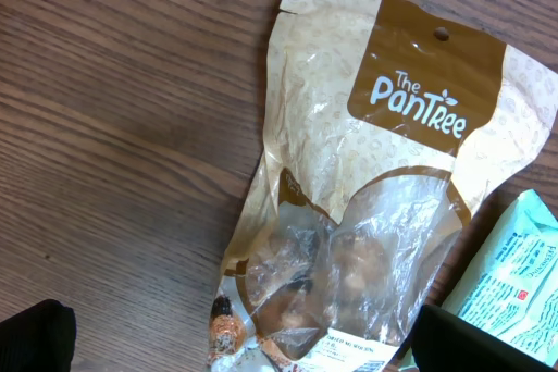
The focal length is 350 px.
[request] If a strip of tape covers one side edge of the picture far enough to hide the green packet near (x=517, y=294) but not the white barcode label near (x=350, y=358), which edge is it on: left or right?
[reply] Right
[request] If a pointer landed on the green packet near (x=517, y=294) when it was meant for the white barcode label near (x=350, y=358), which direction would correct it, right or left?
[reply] Left
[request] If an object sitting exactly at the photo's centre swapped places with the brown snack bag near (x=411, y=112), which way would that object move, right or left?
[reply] Right
